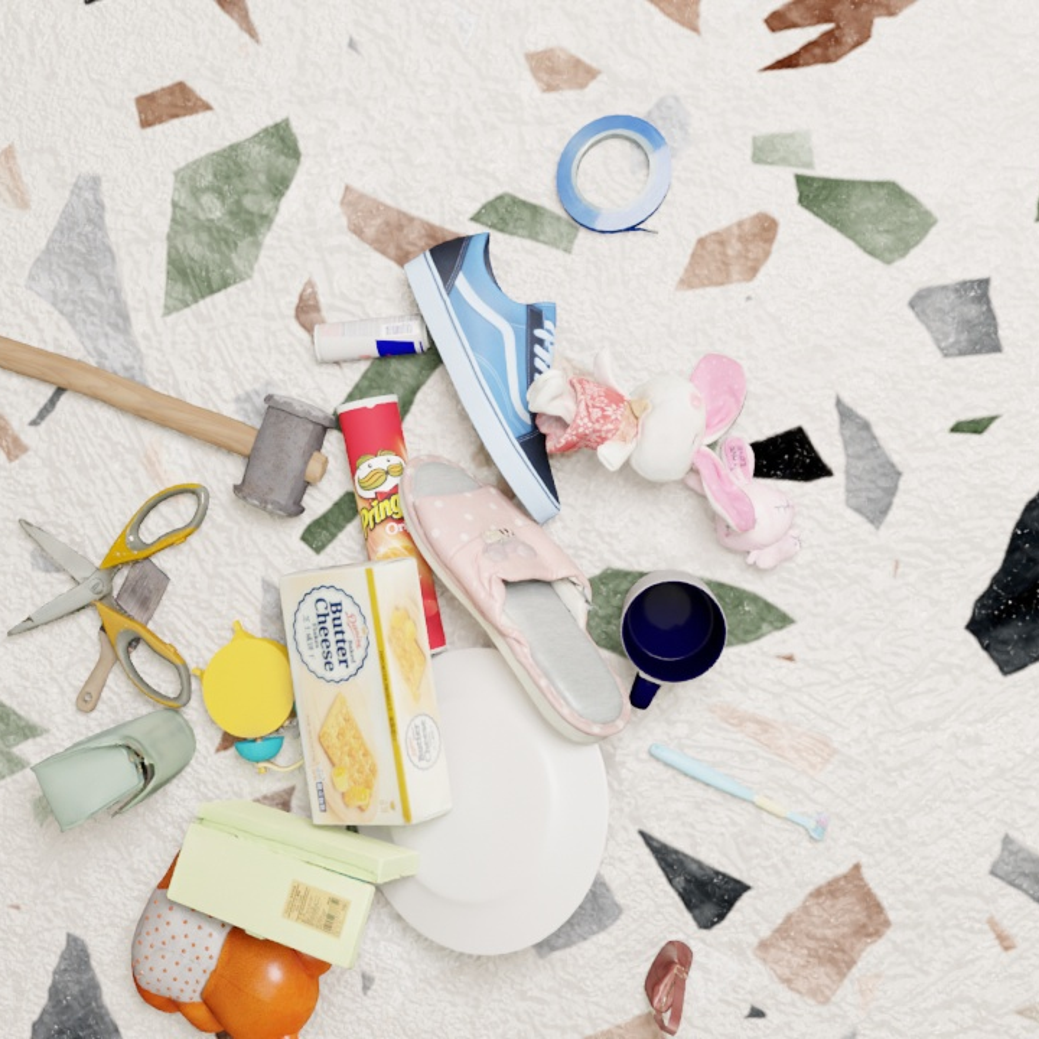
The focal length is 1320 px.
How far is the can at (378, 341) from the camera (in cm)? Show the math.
Opposite edges: (312, 344), (427, 332)
Actual size parallel to the image plane ≈ 9.7 cm
Size in the image = sqrt((427 - 312)^2 + (344 - 332)^2) = 116 px
Distance = focal length * actual size / size in the image = 1320 * 9.7 / 116 = 110.4 cm
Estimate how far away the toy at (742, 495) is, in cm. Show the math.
Opposite edges: (703, 446), (772, 568)
Actual size parallel to the image plane ≈ 11.2 cm
Size in the image = sqrt((772 - 703)^2 + (568 - 446)^2) = 140 px
Distance = focal length * actual size / size in the image = 1320 * 11.2 / 140 = 105.6 cm
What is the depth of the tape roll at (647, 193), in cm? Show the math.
Opposite edges: (615, 114), (615, 233)
Actual size parallel to the image plane ≈ 9.6 cm
Size in the image = 233 - 114 = 119 px
Distance = focal length * actual size / size in the image = 1320 * 9.6 / 119 = 106.5 cm
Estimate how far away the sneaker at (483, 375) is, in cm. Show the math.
Opposite edges: (431, 247), (556, 516)
Actual size parallel to the image plane ≈ 23.8 cm
Size in the image = sqrt((556 - 431)^2 + (516 - 247)^2) = 297 px
Distance = focal length * actual size / size in the image = 1320 * 23.8 / 297 = 105.8 cm
